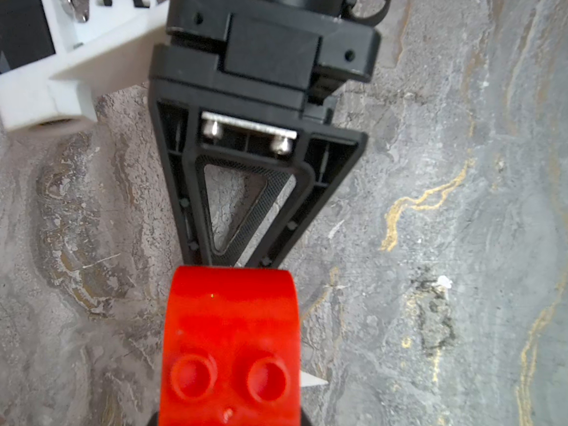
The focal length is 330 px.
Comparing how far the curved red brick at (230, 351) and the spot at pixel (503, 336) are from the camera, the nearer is the curved red brick at (230, 351).
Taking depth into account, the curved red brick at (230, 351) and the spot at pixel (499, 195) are twenty centimetres apart.
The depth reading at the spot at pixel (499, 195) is twenty-two centimetres.
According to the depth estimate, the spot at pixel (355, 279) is twenty centimetres from the camera.
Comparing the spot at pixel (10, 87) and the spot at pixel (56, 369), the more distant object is the spot at pixel (56, 369).
